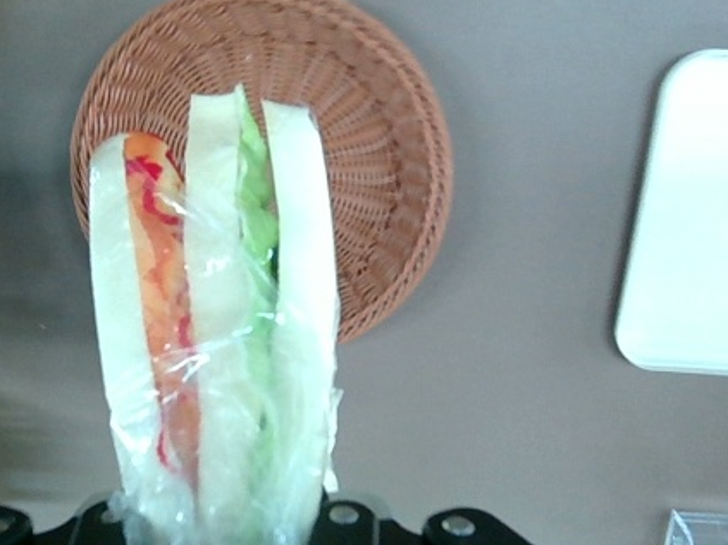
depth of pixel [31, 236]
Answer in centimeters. 56.1 centimeters.
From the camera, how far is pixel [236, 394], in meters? 0.114 meters.
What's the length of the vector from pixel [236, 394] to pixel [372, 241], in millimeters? 447 millimeters.
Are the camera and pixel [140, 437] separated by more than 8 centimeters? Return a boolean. True
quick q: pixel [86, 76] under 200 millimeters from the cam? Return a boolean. False
